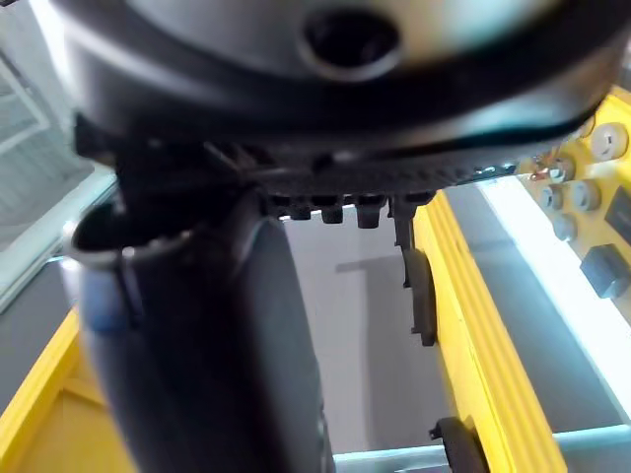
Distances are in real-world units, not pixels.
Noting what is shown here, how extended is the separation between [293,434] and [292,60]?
2.84 inches

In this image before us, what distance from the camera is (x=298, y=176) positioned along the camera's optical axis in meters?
0.060

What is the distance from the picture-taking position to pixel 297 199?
9.1 centimetres

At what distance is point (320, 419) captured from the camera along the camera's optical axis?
0.277 feet

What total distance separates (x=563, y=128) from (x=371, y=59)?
0.118 feet

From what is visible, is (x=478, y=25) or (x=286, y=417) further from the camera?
(x=286, y=417)

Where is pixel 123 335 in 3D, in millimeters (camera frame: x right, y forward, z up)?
(-31, 47, -15)

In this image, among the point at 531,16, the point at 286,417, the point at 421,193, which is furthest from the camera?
the point at 421,193

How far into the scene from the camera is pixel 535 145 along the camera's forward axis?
5.3 cm

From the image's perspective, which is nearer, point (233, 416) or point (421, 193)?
point (233, 416)

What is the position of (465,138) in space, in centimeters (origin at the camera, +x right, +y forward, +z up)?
(2.4, 5.0, 1.7)

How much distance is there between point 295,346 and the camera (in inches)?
2.78

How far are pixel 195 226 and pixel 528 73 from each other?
0.177 ft

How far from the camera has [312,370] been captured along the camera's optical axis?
0.082m

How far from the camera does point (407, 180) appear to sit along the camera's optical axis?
2.33 inches

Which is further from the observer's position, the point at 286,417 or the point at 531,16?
the point at 286,417

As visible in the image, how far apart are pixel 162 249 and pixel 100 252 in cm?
1.0

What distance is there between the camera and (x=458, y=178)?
63 mm

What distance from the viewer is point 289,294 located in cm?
7.4

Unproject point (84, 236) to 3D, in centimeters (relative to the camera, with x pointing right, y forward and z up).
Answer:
(-3.9, 4.9, 0.1)

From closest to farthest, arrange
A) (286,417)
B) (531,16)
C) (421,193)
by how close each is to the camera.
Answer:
(531,16)
(286,417)
(421,193)

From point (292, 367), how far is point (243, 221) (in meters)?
0.035
